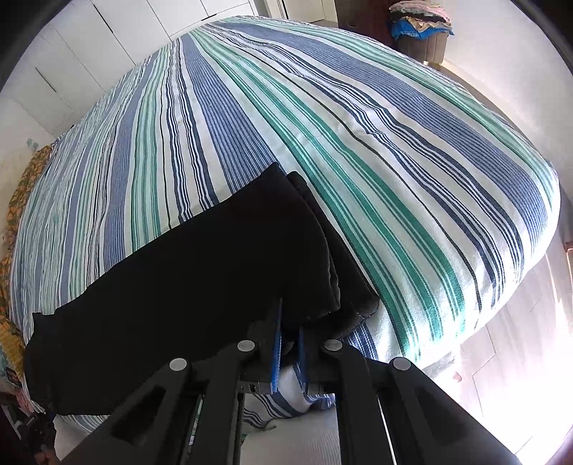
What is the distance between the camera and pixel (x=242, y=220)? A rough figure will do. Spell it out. Fifteen centimetres
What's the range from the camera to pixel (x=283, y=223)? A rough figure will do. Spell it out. Fourteen centimetres
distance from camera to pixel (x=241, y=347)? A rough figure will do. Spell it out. Seven centimetres
